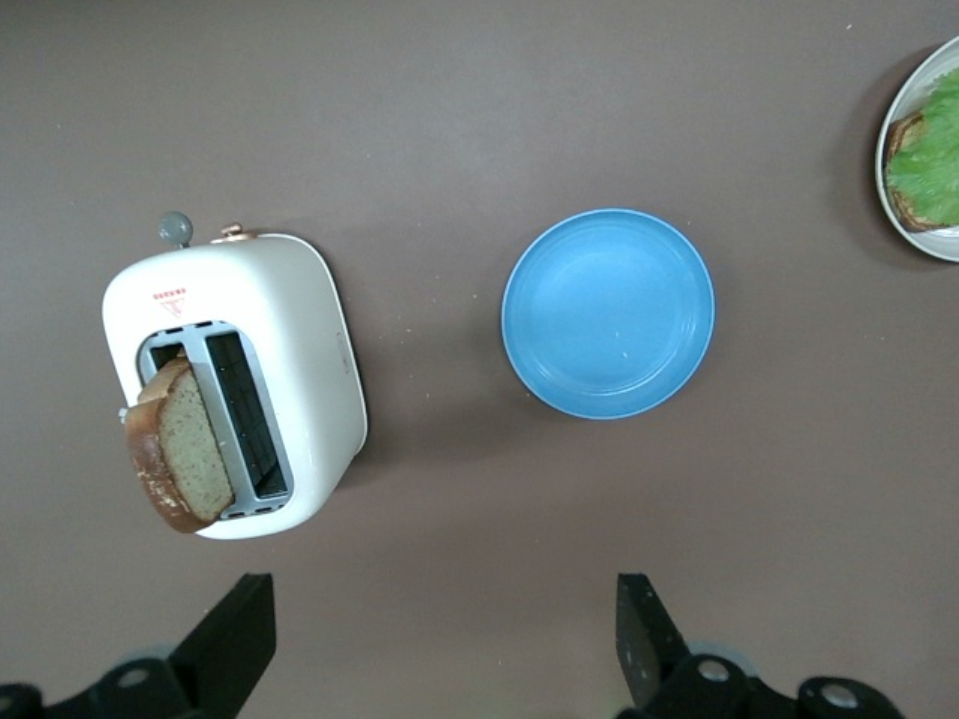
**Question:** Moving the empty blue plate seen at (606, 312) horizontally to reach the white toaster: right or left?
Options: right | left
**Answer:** left

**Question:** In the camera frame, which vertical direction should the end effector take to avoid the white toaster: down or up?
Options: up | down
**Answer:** down

